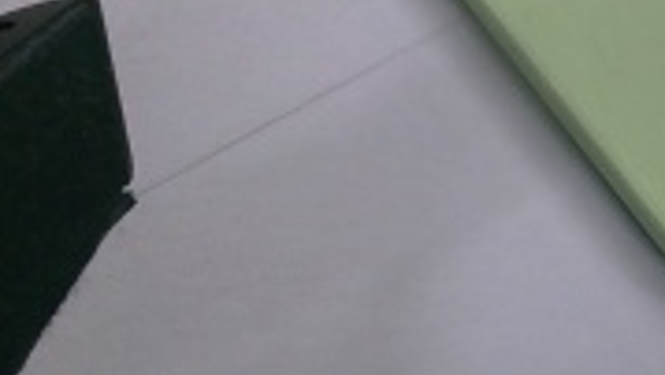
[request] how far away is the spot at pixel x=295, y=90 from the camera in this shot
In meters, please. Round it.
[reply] 0.20 m.
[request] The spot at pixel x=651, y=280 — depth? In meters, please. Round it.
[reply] 0.19 m.
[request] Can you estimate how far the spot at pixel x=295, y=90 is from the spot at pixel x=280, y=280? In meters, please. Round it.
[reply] 0.05 m.
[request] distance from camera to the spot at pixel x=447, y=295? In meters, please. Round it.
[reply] 0.18 m.
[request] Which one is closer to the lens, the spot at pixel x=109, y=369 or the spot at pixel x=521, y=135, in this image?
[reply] The spot at pixel x=109, y=369.
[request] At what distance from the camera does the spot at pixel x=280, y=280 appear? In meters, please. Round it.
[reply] 0.18 m.
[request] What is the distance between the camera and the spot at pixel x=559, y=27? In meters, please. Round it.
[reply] 0.21 m.
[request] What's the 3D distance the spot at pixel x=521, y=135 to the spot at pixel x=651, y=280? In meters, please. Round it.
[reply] 0.05 m.
